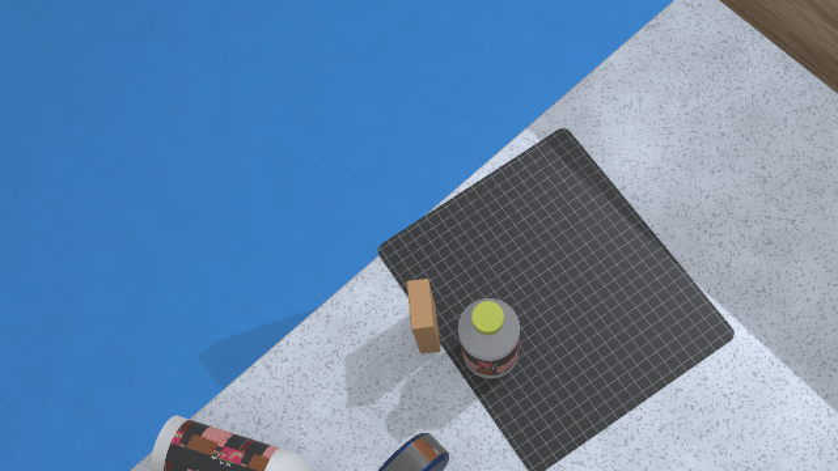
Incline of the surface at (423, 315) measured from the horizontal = 0°
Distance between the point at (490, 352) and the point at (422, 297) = 8.6 cm
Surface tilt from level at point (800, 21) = 90°
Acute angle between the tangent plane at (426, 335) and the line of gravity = 0°
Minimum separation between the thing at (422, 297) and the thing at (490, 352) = 2.3 cm
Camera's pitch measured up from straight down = 21°
